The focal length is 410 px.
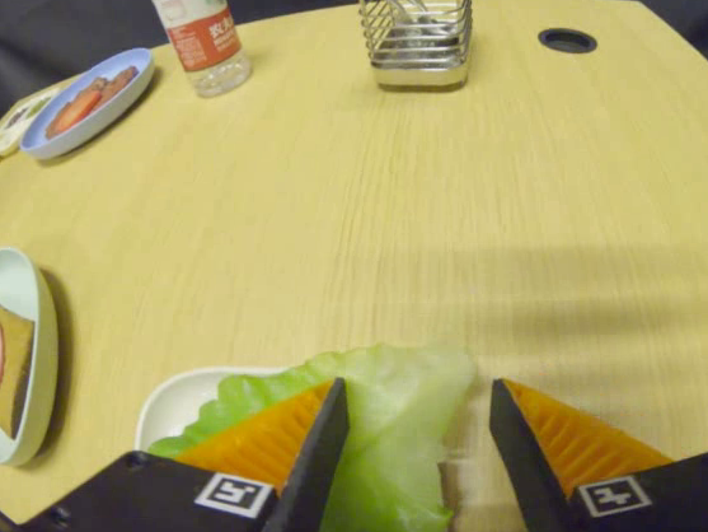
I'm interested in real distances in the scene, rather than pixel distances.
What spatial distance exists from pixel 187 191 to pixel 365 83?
0.176 m

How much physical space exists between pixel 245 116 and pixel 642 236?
31.4 cm

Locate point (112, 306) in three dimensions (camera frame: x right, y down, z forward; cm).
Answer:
(-15.5, 3.5, 22.6)

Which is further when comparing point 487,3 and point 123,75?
point 123,75

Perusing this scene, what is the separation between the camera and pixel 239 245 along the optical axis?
0.232 meters

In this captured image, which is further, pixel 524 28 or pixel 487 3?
pixel 487 3

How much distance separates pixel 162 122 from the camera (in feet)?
1.160

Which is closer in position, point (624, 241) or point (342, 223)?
point (624, 241)

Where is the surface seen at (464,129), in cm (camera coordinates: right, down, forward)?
(7.2, -10.4, 25.2)

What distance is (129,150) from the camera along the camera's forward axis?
1.112ft

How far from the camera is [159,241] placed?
0.251m

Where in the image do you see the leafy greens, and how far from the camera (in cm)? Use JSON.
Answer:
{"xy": [381, 457], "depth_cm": 13.0}

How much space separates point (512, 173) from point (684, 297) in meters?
0.127

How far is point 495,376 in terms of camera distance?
154 mm

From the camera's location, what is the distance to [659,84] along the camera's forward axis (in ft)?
0.779

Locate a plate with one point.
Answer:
[45,323]

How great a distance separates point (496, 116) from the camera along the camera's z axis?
9.93 inches

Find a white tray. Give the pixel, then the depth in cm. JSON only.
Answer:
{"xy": [173, 402], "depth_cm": 17.5}

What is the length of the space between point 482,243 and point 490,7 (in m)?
0.373

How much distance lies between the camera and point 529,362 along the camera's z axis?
6.02 inches
